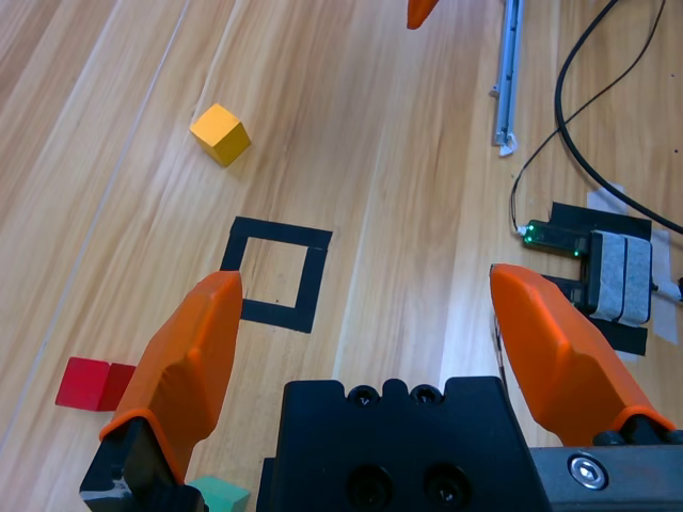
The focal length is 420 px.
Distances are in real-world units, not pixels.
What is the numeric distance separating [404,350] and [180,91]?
0.392m

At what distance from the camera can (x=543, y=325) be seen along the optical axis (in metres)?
0.105

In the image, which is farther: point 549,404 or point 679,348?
point 679,348

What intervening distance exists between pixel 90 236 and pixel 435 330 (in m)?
0.367

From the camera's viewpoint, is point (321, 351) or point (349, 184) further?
point (349, 184)

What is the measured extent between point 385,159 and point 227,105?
196mm

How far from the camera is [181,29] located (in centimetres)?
52.6

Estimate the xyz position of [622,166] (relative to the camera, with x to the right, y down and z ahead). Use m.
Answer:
(0.274, -0.090, 0.404)

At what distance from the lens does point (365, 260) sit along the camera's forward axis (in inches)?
15.77

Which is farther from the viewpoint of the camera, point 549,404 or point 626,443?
point 549,404

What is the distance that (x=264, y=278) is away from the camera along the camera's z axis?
405 millimetres

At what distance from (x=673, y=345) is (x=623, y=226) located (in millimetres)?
110

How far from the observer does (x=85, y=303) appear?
1.364ft

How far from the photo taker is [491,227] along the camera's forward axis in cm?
39.8

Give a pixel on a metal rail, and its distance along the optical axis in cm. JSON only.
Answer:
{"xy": [509, 75], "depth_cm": 44.2}

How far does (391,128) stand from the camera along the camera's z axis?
1.465ft

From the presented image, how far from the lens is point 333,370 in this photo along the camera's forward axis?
37.0 centimetres

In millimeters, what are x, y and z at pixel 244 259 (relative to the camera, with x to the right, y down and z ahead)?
(-94, 0, 414)
